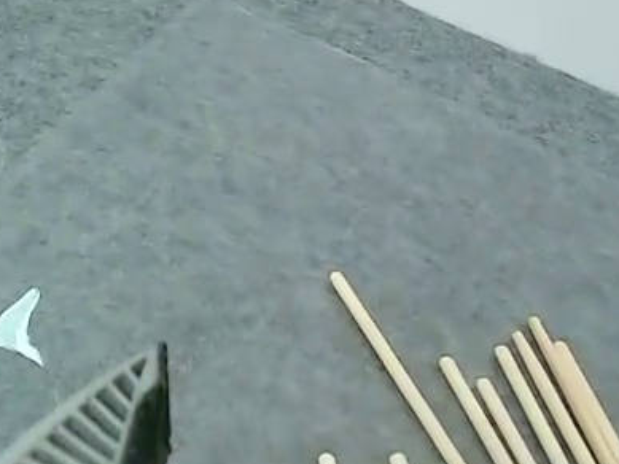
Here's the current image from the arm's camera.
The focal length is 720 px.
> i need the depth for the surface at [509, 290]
32.6 centimeters
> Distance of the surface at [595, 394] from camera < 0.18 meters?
no
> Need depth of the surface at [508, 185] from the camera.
37.3 centimeters
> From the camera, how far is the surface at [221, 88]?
35.7 centimeters
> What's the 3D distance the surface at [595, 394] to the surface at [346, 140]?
15.7 centimeters
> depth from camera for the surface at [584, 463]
27.5 centimeters
